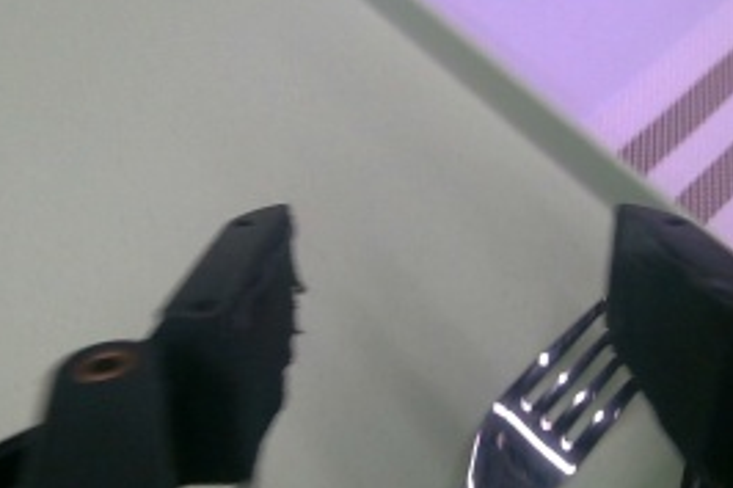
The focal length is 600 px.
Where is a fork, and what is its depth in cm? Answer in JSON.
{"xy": [538, 434], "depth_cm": 15.0}
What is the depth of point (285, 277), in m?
0.09
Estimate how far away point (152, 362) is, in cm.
6.6
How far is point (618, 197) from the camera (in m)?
0.17
